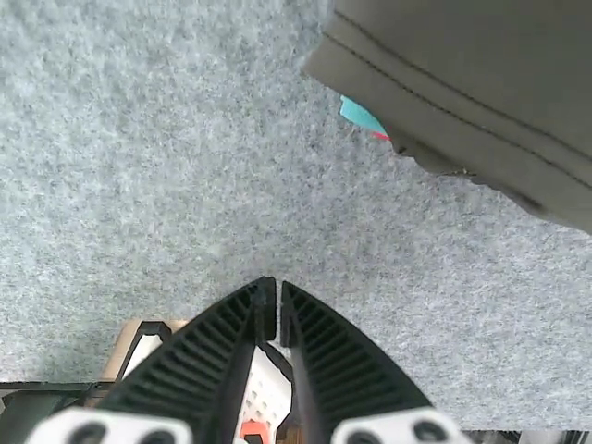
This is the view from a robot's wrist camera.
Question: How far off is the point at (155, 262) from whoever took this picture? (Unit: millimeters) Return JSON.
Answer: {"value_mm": 228}

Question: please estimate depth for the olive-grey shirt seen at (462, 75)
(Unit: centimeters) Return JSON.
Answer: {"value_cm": 12.5}

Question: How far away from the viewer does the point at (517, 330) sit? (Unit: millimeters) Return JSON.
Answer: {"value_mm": 240}

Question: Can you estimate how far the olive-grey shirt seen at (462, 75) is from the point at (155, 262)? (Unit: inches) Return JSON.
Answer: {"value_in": 7.0}

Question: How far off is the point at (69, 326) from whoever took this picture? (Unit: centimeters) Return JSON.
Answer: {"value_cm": 25.2}

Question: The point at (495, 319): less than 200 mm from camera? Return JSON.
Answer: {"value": false}

